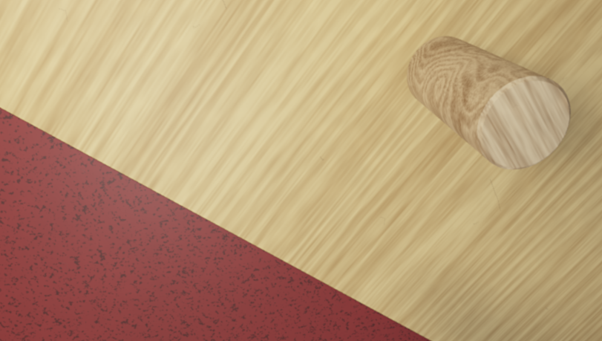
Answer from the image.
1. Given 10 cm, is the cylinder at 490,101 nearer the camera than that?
no
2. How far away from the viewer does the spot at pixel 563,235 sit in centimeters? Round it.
30
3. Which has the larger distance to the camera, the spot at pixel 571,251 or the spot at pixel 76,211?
spot at pixel 571,251
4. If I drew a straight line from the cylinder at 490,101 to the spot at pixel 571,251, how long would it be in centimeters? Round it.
18
